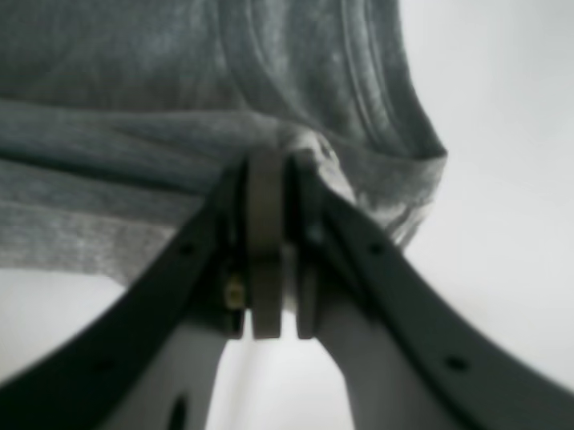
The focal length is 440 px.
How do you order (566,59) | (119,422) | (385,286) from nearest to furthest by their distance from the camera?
(119,422)
(385,286)
(566,59)

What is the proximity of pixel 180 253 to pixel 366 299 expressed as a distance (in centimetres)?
3.6

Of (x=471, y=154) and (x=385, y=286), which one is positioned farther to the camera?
(x=471, y=154)

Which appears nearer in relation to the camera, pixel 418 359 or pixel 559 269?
pixel 418 359

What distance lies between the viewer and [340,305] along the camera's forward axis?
8.4 cm

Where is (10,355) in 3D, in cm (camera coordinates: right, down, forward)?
(-15.2, 7.7, 24.0)

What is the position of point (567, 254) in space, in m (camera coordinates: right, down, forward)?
(0.115, 0.016, 0.182)

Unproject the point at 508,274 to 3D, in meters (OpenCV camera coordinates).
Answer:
(0.094, 0.025, 0.187)

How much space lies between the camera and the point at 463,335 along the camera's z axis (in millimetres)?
64

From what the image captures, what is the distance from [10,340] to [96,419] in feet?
0.77

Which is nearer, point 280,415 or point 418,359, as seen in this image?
point 418,359

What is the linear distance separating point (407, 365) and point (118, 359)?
0.128 feet

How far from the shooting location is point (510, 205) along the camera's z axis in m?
0.19

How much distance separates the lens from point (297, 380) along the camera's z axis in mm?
207

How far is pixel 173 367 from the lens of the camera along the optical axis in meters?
0.07

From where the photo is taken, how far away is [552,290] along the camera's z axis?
183 millimetres

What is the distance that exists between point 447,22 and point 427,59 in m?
0.02

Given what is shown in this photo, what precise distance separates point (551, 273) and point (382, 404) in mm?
147

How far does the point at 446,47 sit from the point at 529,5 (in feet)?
0.12

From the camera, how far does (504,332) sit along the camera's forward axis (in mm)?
187

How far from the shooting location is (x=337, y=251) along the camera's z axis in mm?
87

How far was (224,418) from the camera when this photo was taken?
0.707 ft

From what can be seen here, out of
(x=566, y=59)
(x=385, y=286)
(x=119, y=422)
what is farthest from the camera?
(x=566, y=59)
